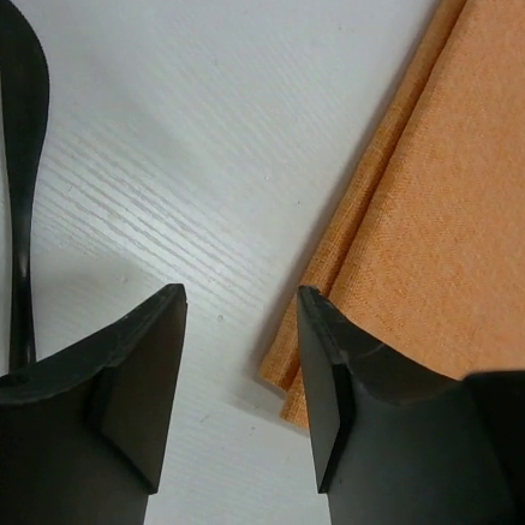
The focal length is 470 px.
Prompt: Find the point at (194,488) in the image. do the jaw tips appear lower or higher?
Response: higher

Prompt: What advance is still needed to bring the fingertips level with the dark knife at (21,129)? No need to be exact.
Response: 5 cm

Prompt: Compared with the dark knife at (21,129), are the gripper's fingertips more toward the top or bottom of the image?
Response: bottom

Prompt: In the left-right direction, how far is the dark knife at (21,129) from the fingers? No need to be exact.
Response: 8 cm to the left

